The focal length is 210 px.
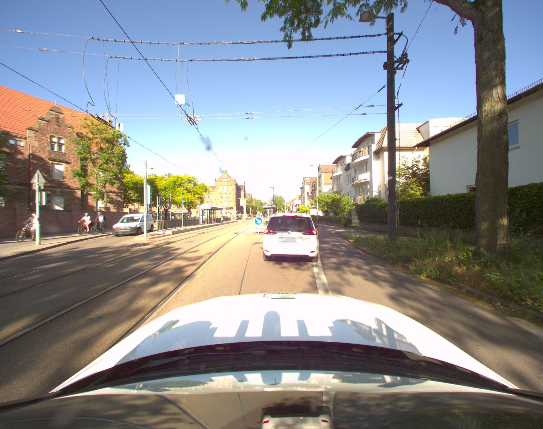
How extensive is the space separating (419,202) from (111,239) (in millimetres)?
19951

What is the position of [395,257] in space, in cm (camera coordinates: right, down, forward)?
(380, 129, 626)

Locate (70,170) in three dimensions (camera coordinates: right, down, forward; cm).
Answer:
(-3064, -670, 3275)

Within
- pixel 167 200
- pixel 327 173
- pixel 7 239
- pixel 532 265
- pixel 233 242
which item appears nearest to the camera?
pixel 532 265

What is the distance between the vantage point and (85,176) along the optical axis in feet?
103

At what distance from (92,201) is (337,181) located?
134 feet

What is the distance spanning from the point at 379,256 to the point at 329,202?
22756 mm

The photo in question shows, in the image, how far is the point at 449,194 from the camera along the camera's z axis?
9466 millimetres

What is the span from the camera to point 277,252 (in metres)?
6.29

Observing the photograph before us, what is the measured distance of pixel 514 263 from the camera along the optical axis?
4.04m

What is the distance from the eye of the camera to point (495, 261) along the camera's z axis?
367 centimetres

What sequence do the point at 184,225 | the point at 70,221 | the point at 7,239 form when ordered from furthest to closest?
the point at 184,225 > the point at 70,221 > the point at 7,239

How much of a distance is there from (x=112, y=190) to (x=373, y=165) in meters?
42.7

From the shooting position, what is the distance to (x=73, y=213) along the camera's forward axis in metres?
20.7

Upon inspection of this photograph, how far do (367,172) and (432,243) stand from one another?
2176cm

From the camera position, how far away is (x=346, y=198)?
28499mm

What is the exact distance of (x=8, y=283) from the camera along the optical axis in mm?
5324

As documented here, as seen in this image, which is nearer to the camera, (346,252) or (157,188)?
(346,252)

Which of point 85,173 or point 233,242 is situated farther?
point 85,173

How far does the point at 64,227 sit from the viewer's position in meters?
19.8

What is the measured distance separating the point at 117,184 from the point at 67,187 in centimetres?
686

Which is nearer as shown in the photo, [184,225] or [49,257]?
[49,257]

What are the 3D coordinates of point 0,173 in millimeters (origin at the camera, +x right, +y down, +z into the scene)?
(-21488, -3213, 17216)
